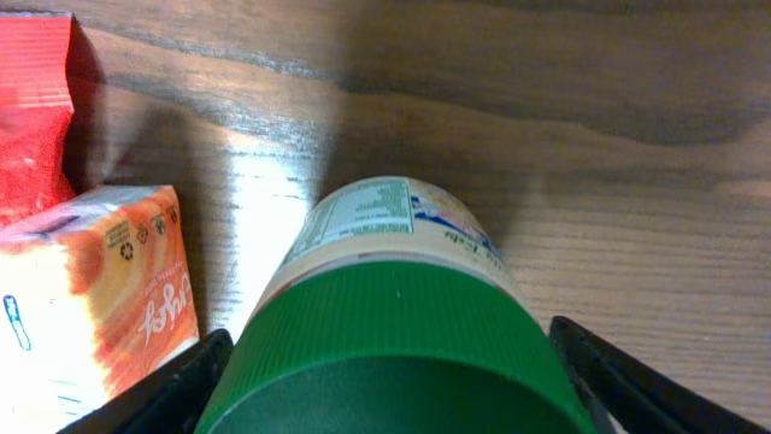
Question: After the green-lidded jar near column 394, row 342 and the red snack pouch near column 36, row 104 trade places, the red snack pouch near column 36, row 104 ends up on which side of where it started in the image, right or left? Return JSON.
Answer: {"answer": "right"}

Question: A laser rangefinder at the camera fires one pulse that strikes both the green-lidded jar near column 394, row 342 and the orange pack near column 98, row 323. Does the reflection off the green-lidded jar near column 394, row 342 come back later? Return JSON.
Answer: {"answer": "no"}

Question: Suppose a radar at the camera lens pinged once. Would the echo off the green-lidded jar near column 394, row 342 arrive before the echo off the orange pack near column 98, row 323? Return JSON.
Answer: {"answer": "yes"}

Question: Suppose a gust pushed the orange pack near column 98, row 323 leftward in the camera's view. Would that bring it nearer to the green-lidded jar near column 394, row 342 side to side? Return JSON.
Answer: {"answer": "no"}

